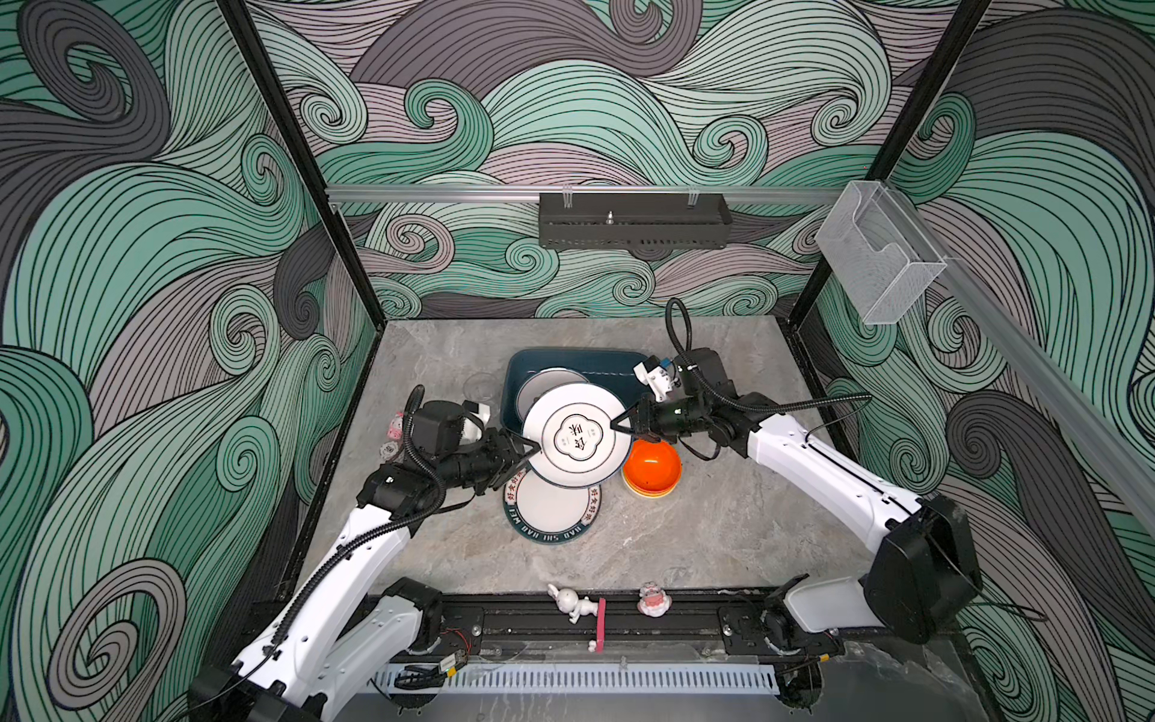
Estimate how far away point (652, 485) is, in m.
0.86
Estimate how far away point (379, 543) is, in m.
0.48
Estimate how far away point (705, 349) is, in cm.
67.2
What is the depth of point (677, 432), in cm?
70.4
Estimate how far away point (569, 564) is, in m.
0.83
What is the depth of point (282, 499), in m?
0.86
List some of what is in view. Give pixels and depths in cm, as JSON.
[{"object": "white rabbit figurine", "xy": [568, 600], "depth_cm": 75.2}, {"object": "pink flat stick", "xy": [601, 603], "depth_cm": 74.2}, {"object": "pink white small figurine", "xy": [654, 601], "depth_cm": 74.7}]
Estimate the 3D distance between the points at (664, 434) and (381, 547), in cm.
44.1
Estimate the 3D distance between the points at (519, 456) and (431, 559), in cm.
33.5
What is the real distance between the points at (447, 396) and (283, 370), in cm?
34.9
